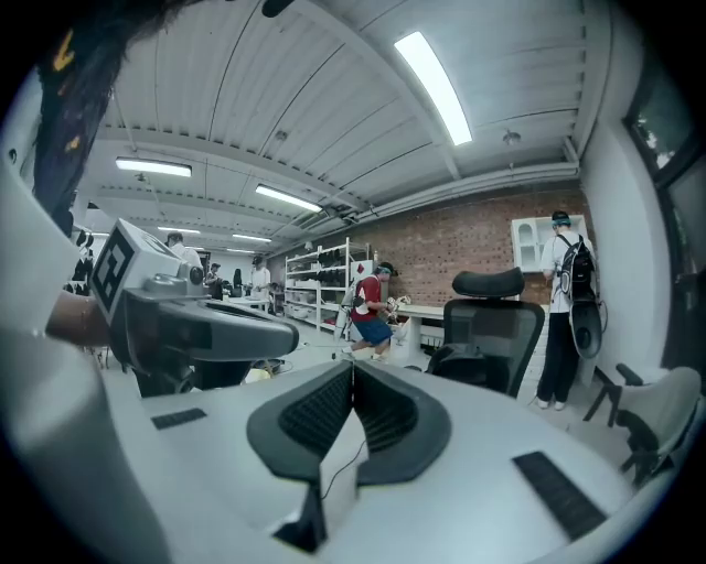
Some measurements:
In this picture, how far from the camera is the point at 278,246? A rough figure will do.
It's about 564 centimeters away.

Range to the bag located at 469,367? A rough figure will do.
I'd say 58 centimeters.

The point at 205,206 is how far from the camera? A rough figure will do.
277 centimeters or so.

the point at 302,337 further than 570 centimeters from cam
No

